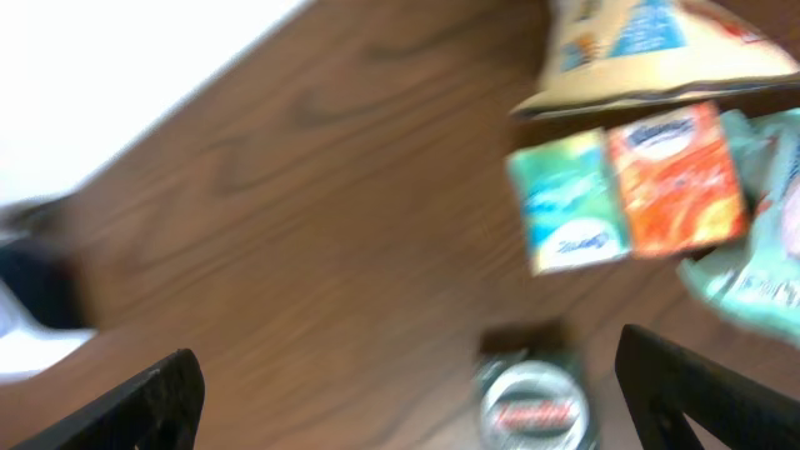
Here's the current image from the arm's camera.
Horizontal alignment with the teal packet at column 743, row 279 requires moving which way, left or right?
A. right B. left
A.
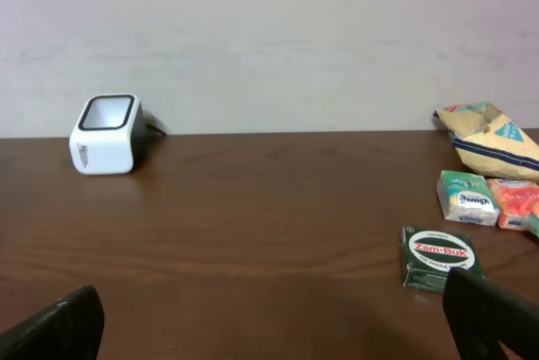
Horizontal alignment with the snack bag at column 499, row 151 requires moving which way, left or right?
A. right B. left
A.
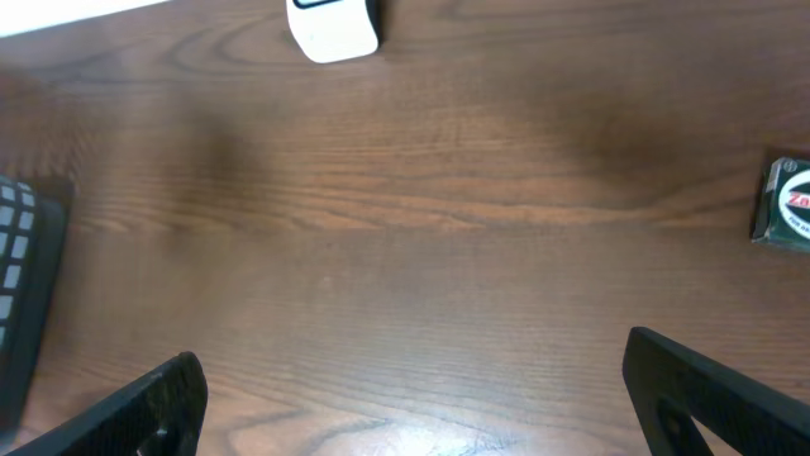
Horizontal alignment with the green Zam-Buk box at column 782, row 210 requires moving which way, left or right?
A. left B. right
B.
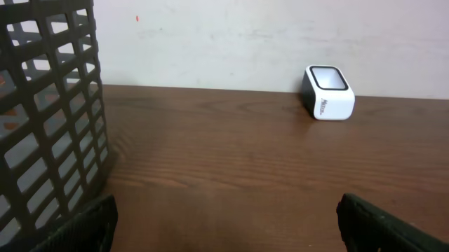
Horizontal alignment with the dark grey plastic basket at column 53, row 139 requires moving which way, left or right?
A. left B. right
A.
